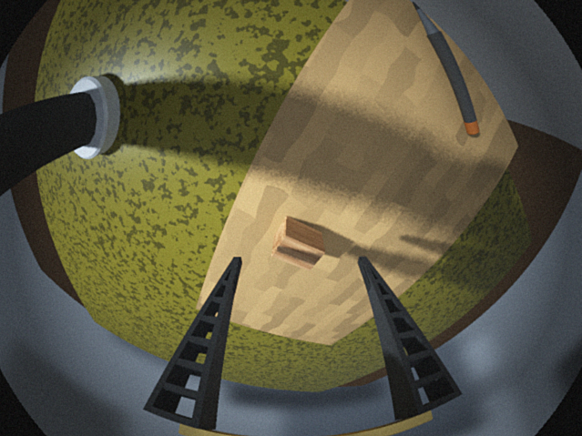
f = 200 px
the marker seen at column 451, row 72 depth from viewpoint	10 centimeters.
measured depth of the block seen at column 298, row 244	17 centimeters.
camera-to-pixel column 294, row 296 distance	26 centimeters.
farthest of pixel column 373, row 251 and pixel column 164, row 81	Pixel column 373, row 251.
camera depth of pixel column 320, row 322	29 centimeters.
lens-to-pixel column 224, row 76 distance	13 centimeters.
